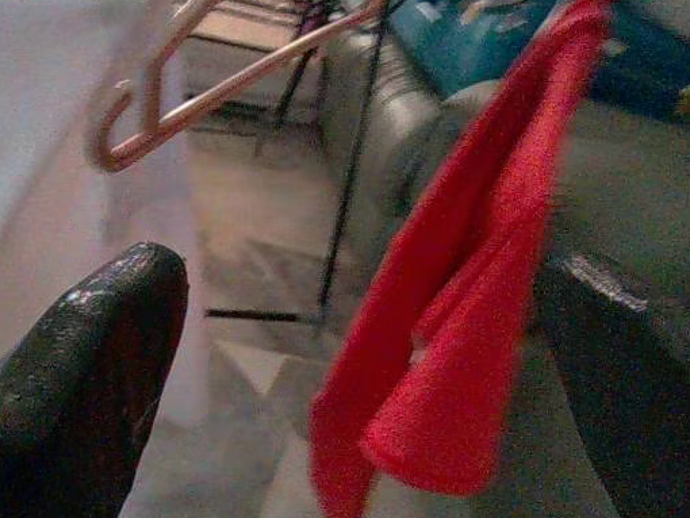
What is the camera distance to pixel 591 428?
8.7 cm

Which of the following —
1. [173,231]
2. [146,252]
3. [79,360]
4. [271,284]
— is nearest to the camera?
[79,360]

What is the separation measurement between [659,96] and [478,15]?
326mm

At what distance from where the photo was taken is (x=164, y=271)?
0.285ft

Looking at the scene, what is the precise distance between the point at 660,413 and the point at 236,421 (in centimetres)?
82.9

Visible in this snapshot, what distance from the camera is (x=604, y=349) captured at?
0.270ft

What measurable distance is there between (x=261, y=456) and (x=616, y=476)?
798 mm

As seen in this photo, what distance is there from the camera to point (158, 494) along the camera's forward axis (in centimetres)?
73.6

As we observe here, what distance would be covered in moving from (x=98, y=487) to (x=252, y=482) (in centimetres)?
78.4

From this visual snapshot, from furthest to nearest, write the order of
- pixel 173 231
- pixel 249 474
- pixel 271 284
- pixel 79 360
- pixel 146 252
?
pixel 271 284 → pixel 249 474 → pixel 173 231 → pixel 146 252 → pixel 79 360

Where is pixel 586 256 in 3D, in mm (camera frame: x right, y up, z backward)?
(41, 1, -94)

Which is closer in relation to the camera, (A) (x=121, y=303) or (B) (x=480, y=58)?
(A) (x=121, y=303)

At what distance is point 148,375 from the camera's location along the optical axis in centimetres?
8.0

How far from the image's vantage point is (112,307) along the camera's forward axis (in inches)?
2.76

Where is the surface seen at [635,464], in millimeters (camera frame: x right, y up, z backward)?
(39, -28, -77)

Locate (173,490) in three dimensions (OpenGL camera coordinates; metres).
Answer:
(-0.234, -0.316, -0.747)

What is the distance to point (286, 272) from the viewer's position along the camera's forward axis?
3.540ft

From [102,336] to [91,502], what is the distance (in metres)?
0.02

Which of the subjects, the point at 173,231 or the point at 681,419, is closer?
the point at 681,419

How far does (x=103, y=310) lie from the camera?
69 millimetres

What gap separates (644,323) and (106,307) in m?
0.07

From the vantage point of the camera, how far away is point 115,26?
0.33 m
